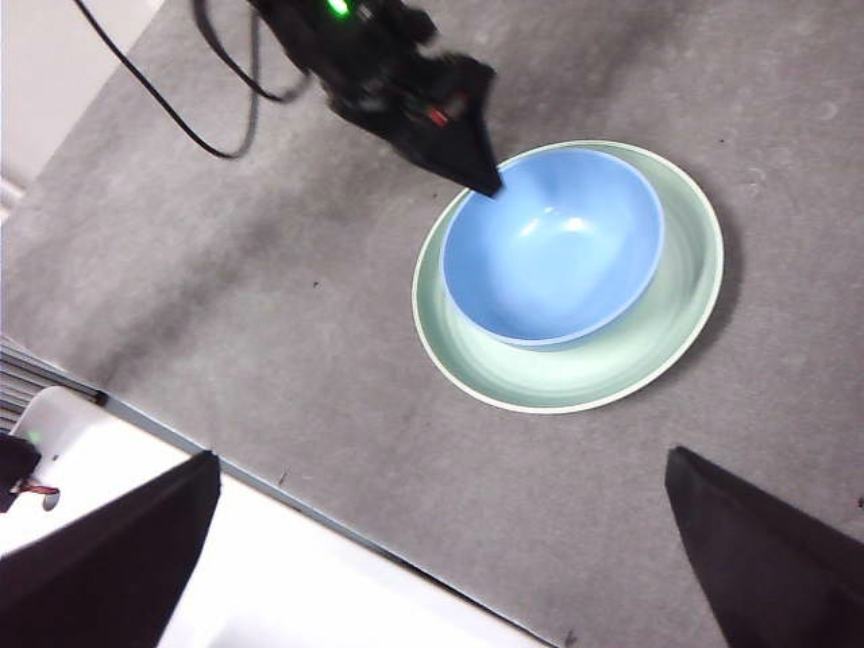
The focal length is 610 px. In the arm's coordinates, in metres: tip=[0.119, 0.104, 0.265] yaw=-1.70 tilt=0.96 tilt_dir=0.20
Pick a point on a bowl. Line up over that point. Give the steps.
Bowl: at (552, 245)
Spot straight below the gripper: (640, 596)
Offset right in the image: about -0.026 m
Offset up in the image: about 0.229 m
Image right, in the arm's axes = (cos(yaw), sin(yaw)) = (cos(-1.70), sin(-1.70)) = (-0.129, -0.992)
Image up, in the arm's axes = (-sin(yaw), cos(yaw)) = (0.992, -0.129)
Move = offset right * image right + offset up * image up = -0.026 * (-0.129, -0.992) + 0.229 * (0.992, -0.129) = (0.231, -0.004) m
Target = tip + move = (0.119, 0.104) + (0.231, -0.004) = (0.350, 0.100) m
Distance to move = sqrt(0.231^2 + (-0.004)^2) = 0.231 m
Lined up before the move (within 0.02 m)? 0.231 >= 0.02, so no
